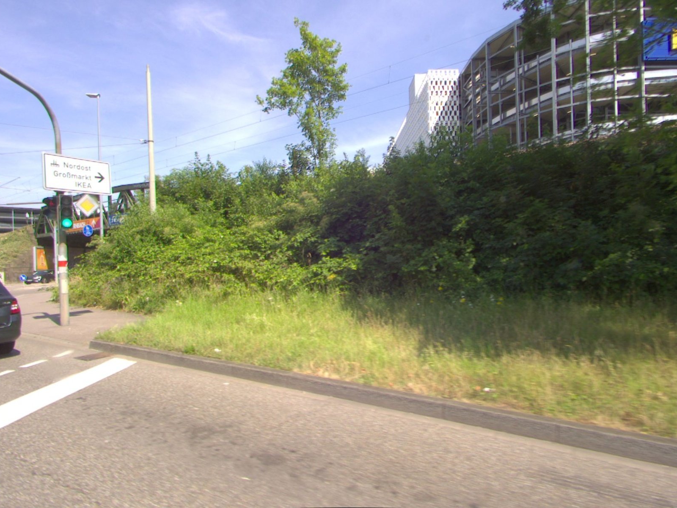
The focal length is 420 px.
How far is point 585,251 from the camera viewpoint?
8.74 m

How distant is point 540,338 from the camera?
20.6 ft

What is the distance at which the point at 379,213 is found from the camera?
11.9 meters

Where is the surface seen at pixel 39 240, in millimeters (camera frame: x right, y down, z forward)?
(-36895, -1625, 52073)

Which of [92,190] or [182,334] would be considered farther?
[92,190]

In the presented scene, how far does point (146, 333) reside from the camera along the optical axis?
7672 mm

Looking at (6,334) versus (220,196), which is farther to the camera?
(220,196)

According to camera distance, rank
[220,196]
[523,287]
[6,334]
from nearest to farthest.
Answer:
[6,334], [523,287], [220,196]

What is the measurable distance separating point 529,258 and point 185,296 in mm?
9457

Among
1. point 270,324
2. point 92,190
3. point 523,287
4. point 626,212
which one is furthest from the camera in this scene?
point 92,190

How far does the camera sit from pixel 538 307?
8072 millimetres

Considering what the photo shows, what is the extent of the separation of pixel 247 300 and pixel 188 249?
449cm

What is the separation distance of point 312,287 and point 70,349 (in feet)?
17.4

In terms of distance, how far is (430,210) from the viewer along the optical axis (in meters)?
10.1

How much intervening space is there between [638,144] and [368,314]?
543cm

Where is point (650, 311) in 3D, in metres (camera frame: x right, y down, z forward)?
(5.79, 1.02, 7.57)

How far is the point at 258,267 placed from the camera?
38.8ft

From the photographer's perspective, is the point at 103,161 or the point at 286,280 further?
the point at 103,161

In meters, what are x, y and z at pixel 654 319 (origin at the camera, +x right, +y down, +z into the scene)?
(5.62, 1.12, 7.26)

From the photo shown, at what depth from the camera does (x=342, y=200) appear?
1305 cm

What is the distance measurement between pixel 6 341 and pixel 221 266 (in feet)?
19.0

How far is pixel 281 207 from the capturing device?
13.8 meters

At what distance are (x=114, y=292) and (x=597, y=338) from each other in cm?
1337
